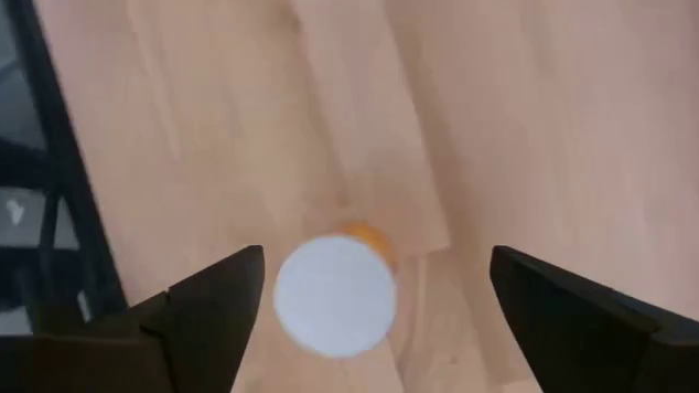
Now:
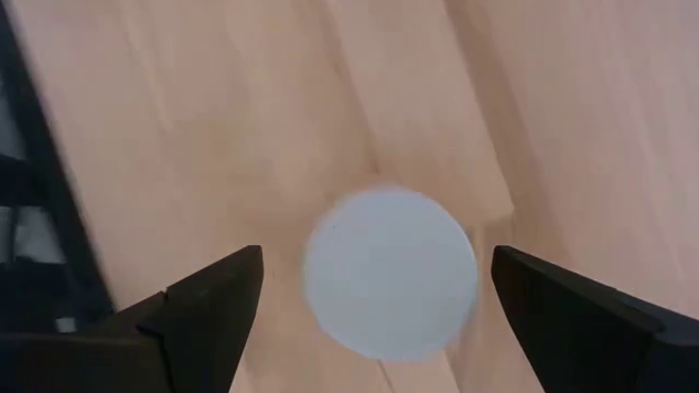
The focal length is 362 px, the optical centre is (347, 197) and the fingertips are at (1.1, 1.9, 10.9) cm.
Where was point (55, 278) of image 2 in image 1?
[74, 263]
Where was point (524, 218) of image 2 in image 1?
[458, 251]
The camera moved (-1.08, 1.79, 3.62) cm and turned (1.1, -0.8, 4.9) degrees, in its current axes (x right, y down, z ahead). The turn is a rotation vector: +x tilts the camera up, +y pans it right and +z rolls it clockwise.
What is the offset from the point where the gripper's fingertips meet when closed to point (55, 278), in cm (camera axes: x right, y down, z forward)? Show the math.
In image 1: (74, 263)
Lens distortion: small
Corrected for the turn = (74, 263) rotated by (-1.1, 0.8, -4.9) degrees = (88, 292)
Disparity in x = 88 - 55 = 33 px
Pixels from centre = 88 - 347 = -259 px
Depth = (focal length × move right - pixels from centre × move ahead) / disparity = (362 × (-1.08) - (-259) × 3.62) / 33 = (-390.96 - (-937.58)) / 33 = 546.62 / 33 = 16.6 cm
Right of the camera ≈ -13.6 cm
Down from the camera ≈ 3.8 cm
Offset = (right, down, depth) - fingertips = (-13.6, 3.8, 16.6) - (1.1, 1.9, 10.9) = (-14.7, 1.9, 5.7) cm
Between the fingers? no
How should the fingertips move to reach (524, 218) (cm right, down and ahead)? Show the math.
In image 1: (458, 251)
Lens distortion: small
Corrected for the turn = (458, 251) rotated by (-1.1, 0.8, -4.9) degrees = (468, 248)
Disparity in x = 468 - 524 = -56 px
Pixels from centre = 468 - 347 = 121 px
Depth = (focal length × move right - pixels from centre × move ahead) / disparity = (362 × (-1.08) - 121 × 3.62) / (-56) = (-390.96 - 438.02) / (-56) = -828.98 / (-56) = 14.8 cm
Right of the camera = (x - centre x) × depth / focal length = (524 - 347) × 14.8 / 362 = 7.2 cm
Down from the camera = (y - centre y) × depth / focal length = (218 - 197) × 14.8 / 362 = 0.9 cm
Offset = (right, down, depth) - fingertips = (7.2, 0.9, 14.8) - (1.1, 1.9, 10.9) = (6.1, -1.0, 3.9) cm
Between the fingers? no
